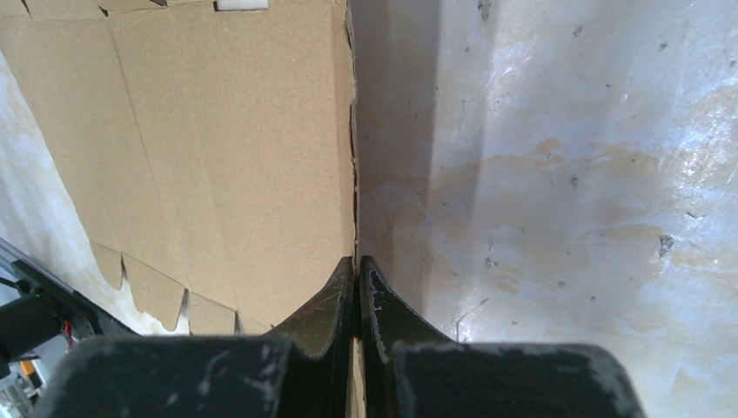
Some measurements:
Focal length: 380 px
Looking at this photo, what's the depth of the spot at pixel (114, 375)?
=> 3.1 centimetres.
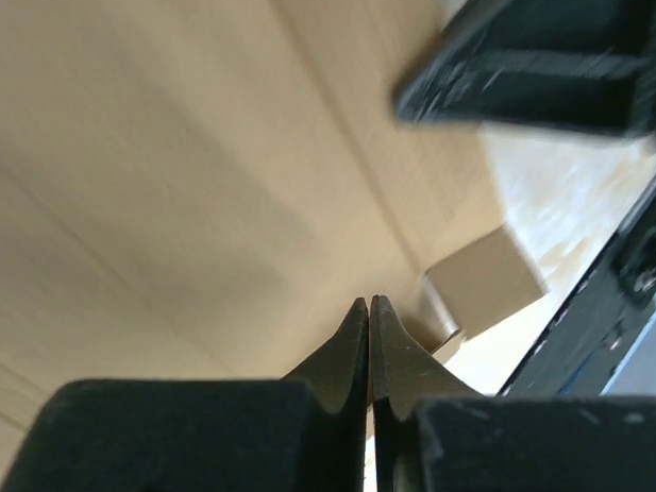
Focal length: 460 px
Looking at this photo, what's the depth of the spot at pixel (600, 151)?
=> 26.3 centimetres.
